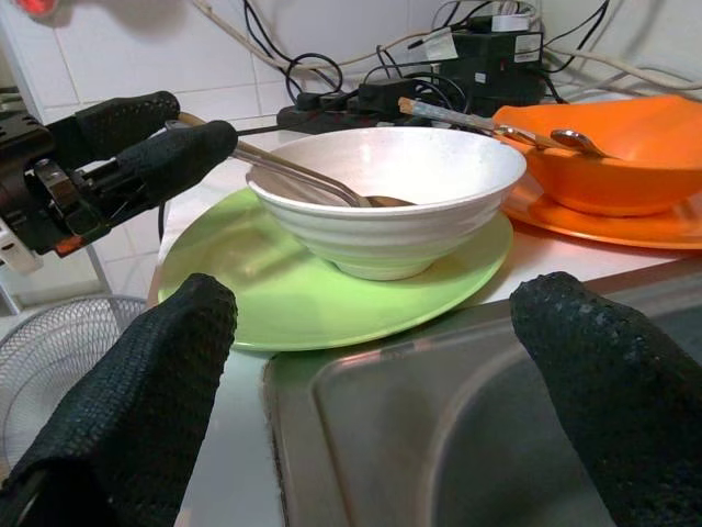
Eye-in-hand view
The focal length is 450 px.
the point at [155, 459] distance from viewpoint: 64 millimetres
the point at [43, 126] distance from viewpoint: 194 millimetres
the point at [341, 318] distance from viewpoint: 222 millimetres
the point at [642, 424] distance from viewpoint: 66 millimetres
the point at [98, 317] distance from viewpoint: 801 millimetres
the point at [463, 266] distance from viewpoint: 259 millimetres
